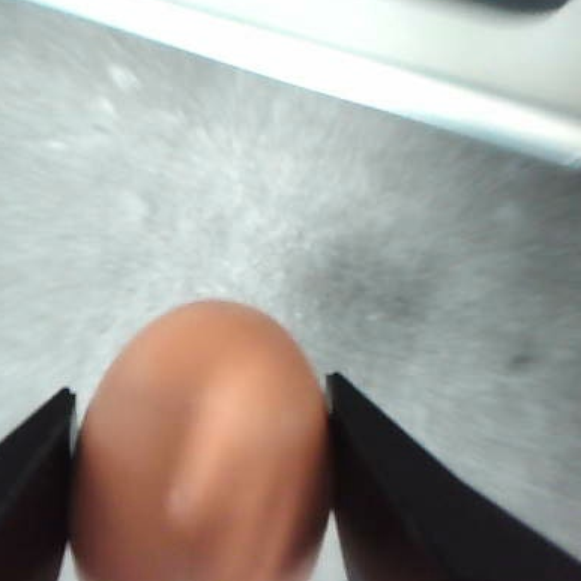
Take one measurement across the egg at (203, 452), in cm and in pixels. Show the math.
Real span ≈ 3.7 cm
Edges: (75, 452), (328, 452)
Span in pixels = 328 − 75 = 253 px
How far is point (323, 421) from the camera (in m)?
0.104
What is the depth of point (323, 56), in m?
0.176
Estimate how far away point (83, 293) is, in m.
0.215
